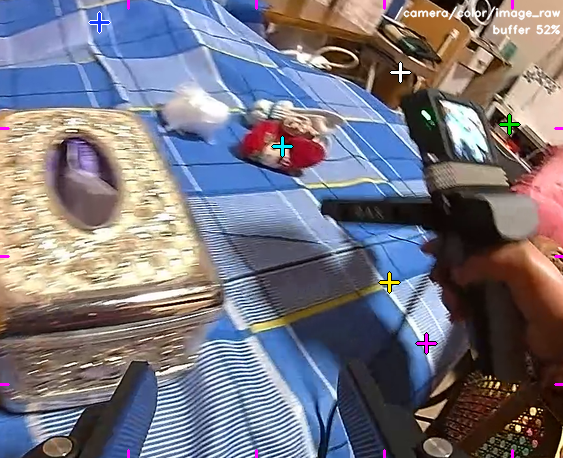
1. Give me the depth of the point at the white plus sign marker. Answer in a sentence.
The point at the white plus sign marker has a depth from the camera of 202.7 centimetres.
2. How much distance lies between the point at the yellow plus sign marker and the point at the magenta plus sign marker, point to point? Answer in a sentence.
The real-world distance between the point at the yellow plus sign marker and the point at the magenta plus sign marker is approximately 7.5 centimetres.
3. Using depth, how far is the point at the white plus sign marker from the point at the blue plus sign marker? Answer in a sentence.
Measured in 3D, the distance from the point at the white plus sign marker to the point at the blue plus sign marker is 182.5 centimetres.
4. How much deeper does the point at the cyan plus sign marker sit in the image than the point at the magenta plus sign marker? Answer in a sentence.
The camera's distance to the point at the cyan plus sign marker is greater than its distance to the point at the magenta plus sign marker by 9.0 centimetres.
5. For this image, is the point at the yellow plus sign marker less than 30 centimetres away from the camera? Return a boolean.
False
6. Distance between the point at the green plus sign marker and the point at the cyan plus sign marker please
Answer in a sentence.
Taking depth into account, the point at the green plus sign marker and the point at the cyan plus sign marker are 253.0 centimetres apart.
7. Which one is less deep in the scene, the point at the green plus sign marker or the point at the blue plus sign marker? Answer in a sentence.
Looking at the point at the green plus sign marker and the point at the blue plus sign marker, the camera sits closer to the point at the blue plus sign marker.
